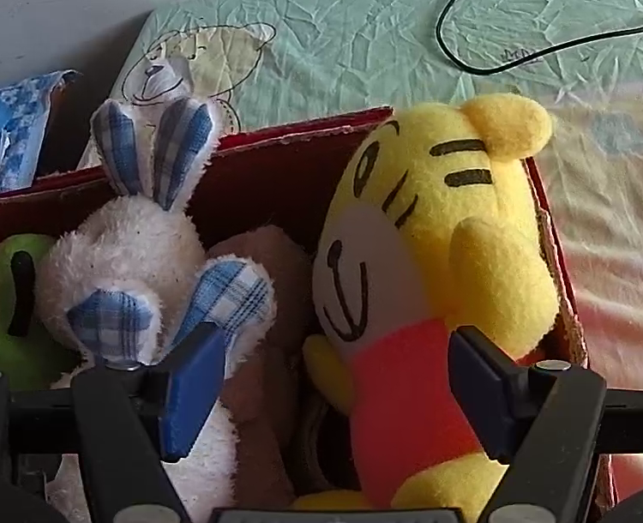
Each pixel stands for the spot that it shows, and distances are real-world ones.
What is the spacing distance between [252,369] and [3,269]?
13.4 cm

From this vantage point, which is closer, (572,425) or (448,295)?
(572,425)

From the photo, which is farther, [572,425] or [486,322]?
[486,322]

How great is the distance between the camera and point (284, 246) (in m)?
0.28

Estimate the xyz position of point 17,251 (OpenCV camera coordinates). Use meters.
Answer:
(-0.148, -0.001, 0.288)

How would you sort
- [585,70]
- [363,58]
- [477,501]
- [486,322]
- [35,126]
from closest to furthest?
1. [477,501]
2. [486,322]
3. [585,70]
4. [363,58]
5. [35,126]

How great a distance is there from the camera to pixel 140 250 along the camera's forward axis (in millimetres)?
247

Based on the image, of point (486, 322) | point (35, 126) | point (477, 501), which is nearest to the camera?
point (477, 501)

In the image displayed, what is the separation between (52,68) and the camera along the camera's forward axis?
75.9cm

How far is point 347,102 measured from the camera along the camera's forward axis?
0.49 m

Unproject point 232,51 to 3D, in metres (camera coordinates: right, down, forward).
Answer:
(-0.085, -0.196, 0.575)

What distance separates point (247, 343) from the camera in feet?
0.72

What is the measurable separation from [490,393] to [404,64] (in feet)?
1.44

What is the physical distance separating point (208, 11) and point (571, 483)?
659 mm

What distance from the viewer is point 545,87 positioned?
0.44m

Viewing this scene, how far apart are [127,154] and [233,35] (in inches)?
14.26

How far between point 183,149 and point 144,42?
17.28 inches

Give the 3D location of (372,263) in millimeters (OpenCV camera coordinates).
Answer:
(17, 1, 217)

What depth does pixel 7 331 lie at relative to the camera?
0.880ft

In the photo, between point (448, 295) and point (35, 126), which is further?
point (35, 126)

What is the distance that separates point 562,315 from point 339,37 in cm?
41.6

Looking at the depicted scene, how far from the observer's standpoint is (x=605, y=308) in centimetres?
32.9

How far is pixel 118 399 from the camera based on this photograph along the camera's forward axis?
3.39 inches
